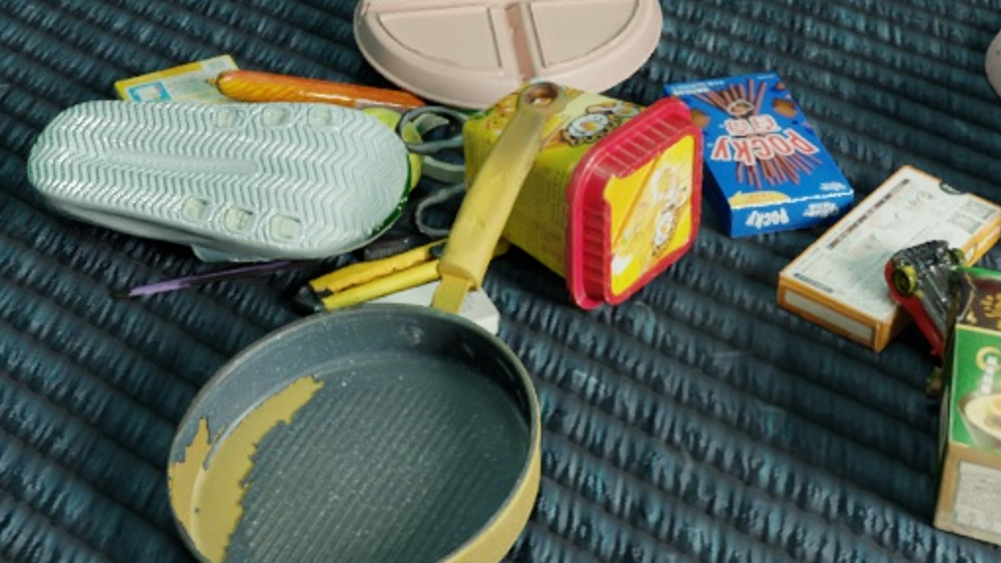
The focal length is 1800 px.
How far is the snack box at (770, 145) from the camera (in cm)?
122.9
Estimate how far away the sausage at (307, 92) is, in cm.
126.0
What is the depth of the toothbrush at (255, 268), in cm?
113.8
